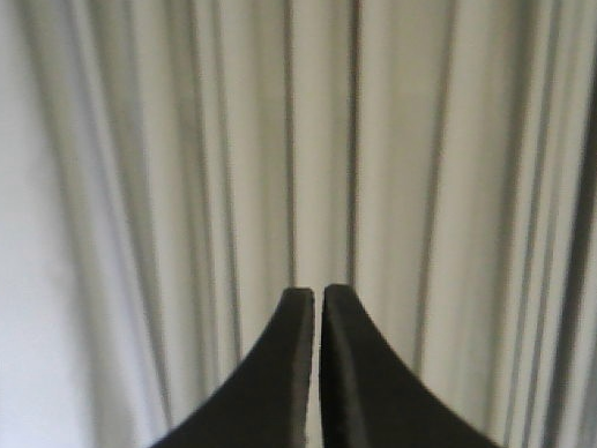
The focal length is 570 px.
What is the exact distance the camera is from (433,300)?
102.1 cm

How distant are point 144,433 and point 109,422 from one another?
115 millimetres

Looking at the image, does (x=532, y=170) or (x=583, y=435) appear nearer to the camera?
(x=532, y=170)

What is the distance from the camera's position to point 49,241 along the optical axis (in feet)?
2.886

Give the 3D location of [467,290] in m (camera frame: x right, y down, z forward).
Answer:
(0.301, 0.118, 1.024)

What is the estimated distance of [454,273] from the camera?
997 millimetres

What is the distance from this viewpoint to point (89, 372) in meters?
0.965

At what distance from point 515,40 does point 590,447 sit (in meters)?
0.806

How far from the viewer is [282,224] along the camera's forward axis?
101.0 centimetres

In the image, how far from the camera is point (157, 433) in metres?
1.125

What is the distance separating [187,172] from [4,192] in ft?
0.877

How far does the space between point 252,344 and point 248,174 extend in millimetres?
316

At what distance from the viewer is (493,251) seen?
3.331 feet

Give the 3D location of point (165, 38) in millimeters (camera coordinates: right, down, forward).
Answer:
(-199, -280, 857)

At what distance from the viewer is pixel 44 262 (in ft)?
2.910

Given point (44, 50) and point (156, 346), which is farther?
point (156, 346)

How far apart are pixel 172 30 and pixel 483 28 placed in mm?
473

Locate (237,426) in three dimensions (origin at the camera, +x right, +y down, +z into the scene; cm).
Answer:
(-0.7, 2.4, 7.1)

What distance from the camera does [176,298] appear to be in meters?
1.022

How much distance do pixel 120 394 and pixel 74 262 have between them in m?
0.278
